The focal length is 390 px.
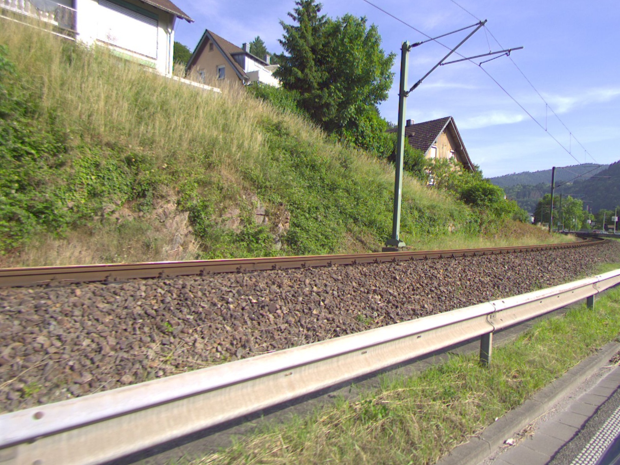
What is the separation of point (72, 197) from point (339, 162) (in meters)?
12.8

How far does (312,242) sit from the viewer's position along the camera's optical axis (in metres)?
12.4

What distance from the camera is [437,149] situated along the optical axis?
127 ft

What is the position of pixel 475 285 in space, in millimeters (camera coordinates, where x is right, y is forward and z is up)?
(3160, 7363, -986)

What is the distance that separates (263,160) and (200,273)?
8.43m

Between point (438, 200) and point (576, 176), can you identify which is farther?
point (576, 176)

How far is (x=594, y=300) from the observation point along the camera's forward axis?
6665mm

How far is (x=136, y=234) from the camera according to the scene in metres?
9.23

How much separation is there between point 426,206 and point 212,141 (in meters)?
15.7

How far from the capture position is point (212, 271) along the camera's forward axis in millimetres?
5495

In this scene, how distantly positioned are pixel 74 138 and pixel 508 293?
9.63 metres

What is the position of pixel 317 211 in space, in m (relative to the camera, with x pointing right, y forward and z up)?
(0.29, 14.56, 0.78)

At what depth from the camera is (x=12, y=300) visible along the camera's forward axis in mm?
3391

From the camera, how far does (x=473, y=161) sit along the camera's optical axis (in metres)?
41.0

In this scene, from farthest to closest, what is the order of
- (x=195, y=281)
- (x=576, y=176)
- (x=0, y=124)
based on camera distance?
(x=576, y=176)
(x=0, y=124)
(x=195, y=281)

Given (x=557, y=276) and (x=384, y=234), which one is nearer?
(x=557, y=276)

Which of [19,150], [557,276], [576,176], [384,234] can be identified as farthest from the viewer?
[576,176]

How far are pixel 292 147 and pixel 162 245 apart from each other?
945 centimetres

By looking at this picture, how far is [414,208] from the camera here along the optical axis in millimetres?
23020

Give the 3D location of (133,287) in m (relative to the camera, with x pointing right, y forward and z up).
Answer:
(-1.78, 4.04, -0.54)

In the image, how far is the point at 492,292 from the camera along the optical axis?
23.8 feet

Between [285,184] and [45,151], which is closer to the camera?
[45,151]

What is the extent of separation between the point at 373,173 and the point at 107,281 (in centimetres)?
1819
